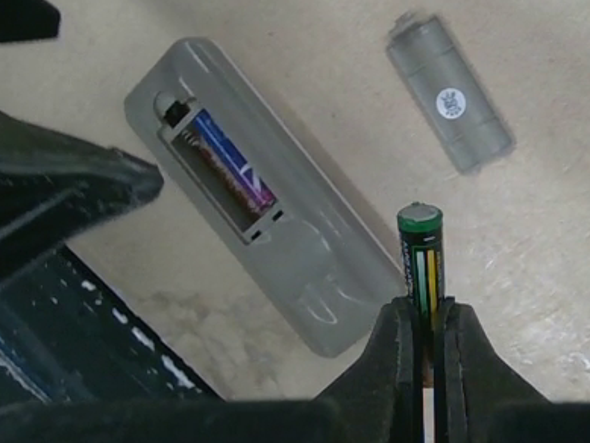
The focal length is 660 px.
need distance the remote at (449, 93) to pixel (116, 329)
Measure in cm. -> 19.1 cm
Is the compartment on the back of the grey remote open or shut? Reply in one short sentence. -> The compartment is open.
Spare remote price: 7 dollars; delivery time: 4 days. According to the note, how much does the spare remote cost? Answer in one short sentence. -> The spare remote costs 7 dollars.
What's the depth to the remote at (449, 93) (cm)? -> 23.2 cm
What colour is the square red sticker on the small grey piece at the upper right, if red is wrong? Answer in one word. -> White
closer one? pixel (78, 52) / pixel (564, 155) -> Pixel (564, 155)
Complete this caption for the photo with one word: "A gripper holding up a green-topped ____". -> Battery
